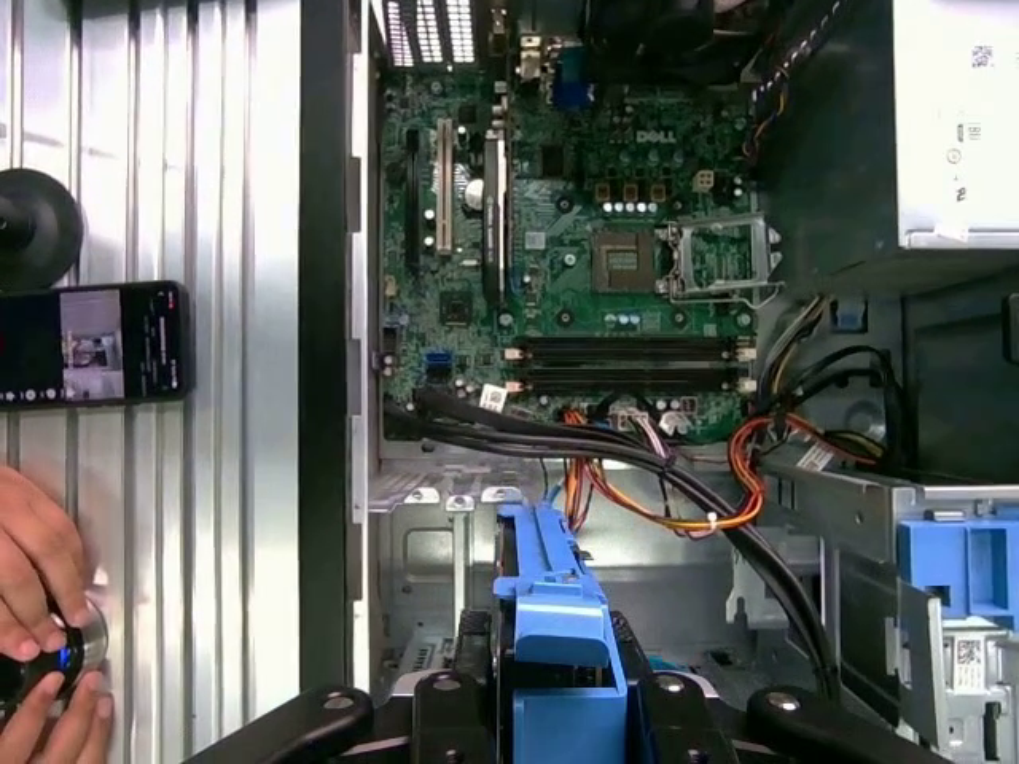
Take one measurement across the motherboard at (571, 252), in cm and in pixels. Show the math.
Real size ≈ 24.7 cm
Edge pixels: (381, 235), (767, 271)
Size in the image = √((767 − 381)² + (271 − 235)²) = 388 px
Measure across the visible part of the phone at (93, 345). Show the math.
Real size ≈ 7.8 cm
Edge pixels: (91, 287), (96, 405)
Size in the image = √((96 − 91)² + (405 − 287)²) = 118 px
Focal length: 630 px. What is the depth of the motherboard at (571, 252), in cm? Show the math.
Distance from the camera = focal length × real size / size in the image = 630 × 24.7 / 388 = 40.1 cm
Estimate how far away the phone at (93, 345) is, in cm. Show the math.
Distance from the camera = focal length × real size / size in the image = 630 × 7.8 / 118 = 41.6 cm
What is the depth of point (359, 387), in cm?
25.9
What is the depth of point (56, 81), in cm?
43.0
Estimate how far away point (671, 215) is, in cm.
41.6
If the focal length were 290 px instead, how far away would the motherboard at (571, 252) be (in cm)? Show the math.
Distance from the camera = focal length × real size / size in the image = 290 × 24.7 / 388 = 18.5 cm
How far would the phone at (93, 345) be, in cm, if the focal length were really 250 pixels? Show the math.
Distance from the camera = focal length × real size / size in the image = 250 × 7.8 / 118 = 16.5 cm
